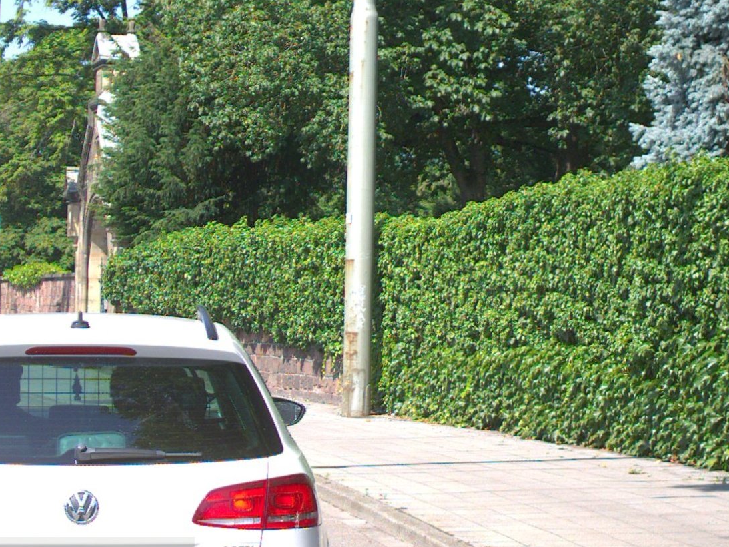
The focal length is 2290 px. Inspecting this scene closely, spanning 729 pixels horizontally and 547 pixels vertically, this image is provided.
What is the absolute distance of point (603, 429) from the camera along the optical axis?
21.0 m

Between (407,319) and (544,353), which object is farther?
(407,319)

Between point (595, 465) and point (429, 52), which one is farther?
point (429, 52)

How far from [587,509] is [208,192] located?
2828cm

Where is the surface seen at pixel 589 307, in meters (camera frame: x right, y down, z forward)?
(2.05, 0.31, 20.88)

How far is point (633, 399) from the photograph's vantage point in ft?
66.2

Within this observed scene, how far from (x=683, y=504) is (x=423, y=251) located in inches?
457

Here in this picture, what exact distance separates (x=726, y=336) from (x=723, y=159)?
4.76ft

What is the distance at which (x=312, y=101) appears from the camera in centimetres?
3890

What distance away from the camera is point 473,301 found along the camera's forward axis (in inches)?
958

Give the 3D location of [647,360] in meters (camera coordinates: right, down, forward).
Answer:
(2.45, 0.75, 19.89)

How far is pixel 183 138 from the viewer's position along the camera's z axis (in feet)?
135

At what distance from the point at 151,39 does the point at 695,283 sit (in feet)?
79.3

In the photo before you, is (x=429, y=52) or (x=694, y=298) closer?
(x=694, y=298)

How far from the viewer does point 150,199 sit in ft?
141

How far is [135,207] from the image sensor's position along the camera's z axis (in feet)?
144

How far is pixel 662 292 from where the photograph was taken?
19.8 meters

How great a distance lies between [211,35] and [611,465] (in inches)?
917

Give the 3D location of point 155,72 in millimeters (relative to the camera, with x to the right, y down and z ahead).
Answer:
(-3899, -3723, 42543)

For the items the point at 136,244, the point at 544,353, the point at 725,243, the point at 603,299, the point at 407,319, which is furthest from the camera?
the point at 136,244

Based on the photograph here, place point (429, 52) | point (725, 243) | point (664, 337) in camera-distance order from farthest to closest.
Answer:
point (429, 52) → point (664, 337) → point (725, 243)

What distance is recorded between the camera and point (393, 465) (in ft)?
57.9

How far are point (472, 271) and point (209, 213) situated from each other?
17860 millimetres
